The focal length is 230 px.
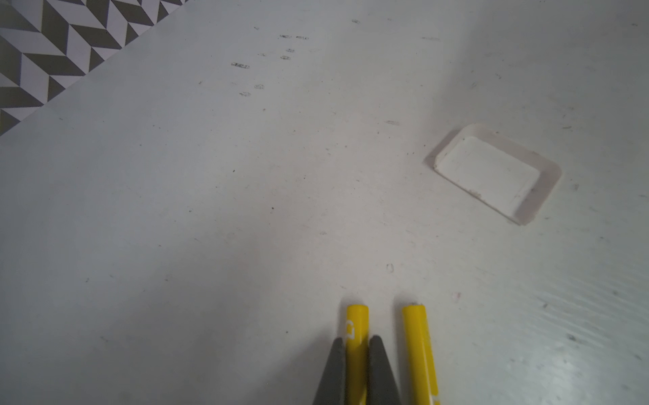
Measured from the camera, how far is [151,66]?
0.235 metres

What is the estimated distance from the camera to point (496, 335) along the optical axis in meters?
0.096

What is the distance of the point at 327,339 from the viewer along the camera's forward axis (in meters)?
0.102

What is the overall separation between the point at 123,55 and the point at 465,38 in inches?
13.88

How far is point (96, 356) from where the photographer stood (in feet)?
0.368

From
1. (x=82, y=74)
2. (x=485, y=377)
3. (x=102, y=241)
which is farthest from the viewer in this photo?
(x=82, y=74)

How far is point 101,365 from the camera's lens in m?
0.110

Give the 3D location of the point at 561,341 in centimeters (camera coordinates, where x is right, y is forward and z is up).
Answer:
(8.7, 9.3, -4.6)

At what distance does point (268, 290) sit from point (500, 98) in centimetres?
18.7

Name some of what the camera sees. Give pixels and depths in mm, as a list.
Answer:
- yellow battery [357, 321]: 97 mm

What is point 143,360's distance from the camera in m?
0.109

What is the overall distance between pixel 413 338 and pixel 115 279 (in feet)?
0.539

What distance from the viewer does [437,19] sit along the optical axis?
0.679ft

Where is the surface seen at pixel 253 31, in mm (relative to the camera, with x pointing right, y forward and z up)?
(-101, 241, 188)

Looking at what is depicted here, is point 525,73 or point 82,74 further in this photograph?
point 82,74

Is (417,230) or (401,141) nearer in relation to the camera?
(417,230)

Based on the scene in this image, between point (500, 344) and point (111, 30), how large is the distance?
1.492 ft

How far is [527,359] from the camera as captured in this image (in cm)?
9.2
